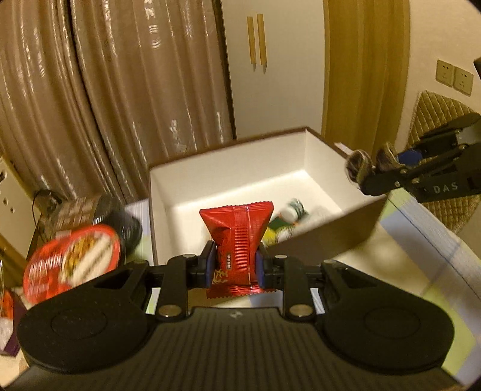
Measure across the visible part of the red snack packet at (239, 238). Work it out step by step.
True size ≈ 5.9 cm
Edge pixels: (236, 205), (244, 294)
Apparent size = √((244 − 236)² + (294 − 205)²) = 89 px
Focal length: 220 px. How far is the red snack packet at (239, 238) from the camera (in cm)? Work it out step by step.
Distance from the camera = focal length × true size ÷ apparent size = 220 × 5.9 ÷ 89 = 14.6 cm
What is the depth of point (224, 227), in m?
0.141
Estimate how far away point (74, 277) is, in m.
0.236
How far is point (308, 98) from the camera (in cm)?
64.2
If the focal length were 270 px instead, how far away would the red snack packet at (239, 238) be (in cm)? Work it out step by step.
Distance from the camera = focal length × true size ÷ apparent size = 270 × 5.9 ÷ 89 = 17.9 cm
